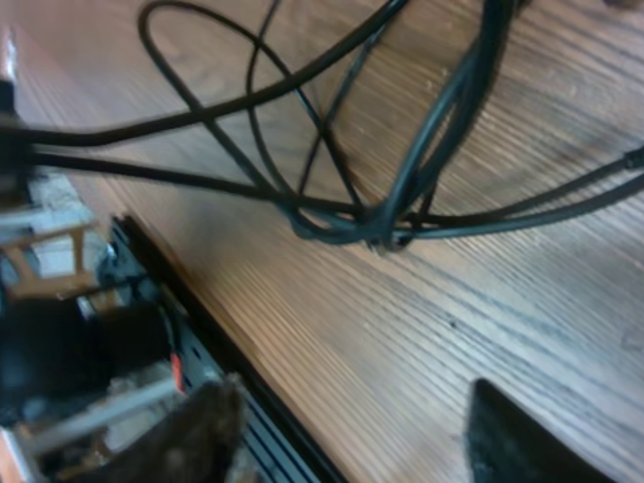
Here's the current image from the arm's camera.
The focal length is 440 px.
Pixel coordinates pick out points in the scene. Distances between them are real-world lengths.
The spot at x=515, y=70 and the spot at x=90, y=118 sit about 51.6cm from each other.
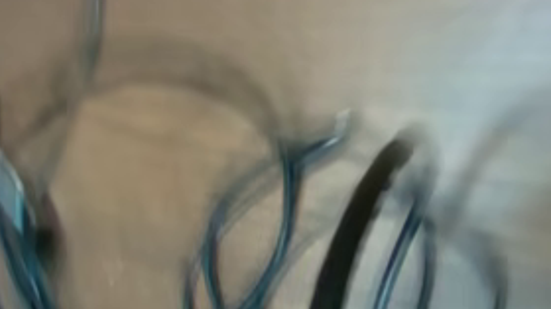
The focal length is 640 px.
The spot at x=412, y=274 and the spot at x=22, y=215 sit about 22.1cm from each other.
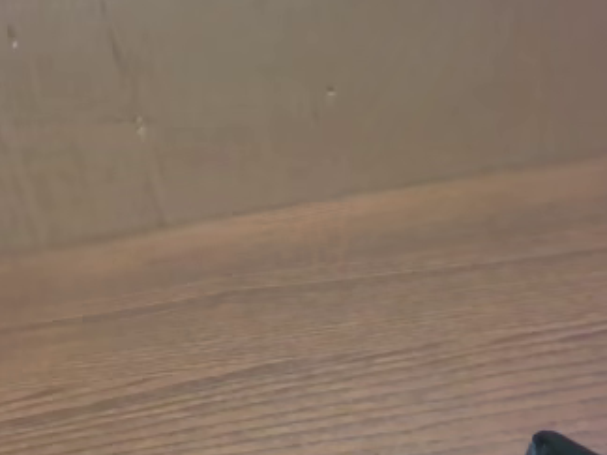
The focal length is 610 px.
The spot at x=508, y=126 and the spot at x=147, y=184 sit about 36.2cm from each other.
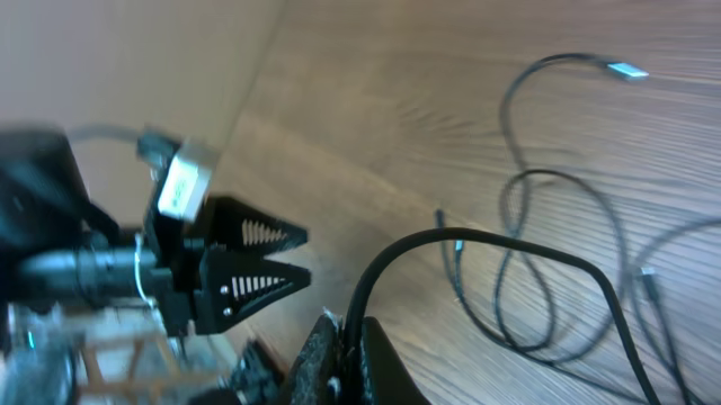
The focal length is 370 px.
The spot at x=205, y=278 and the spot at x=500, y=285 sit about 32.1cm from each other.
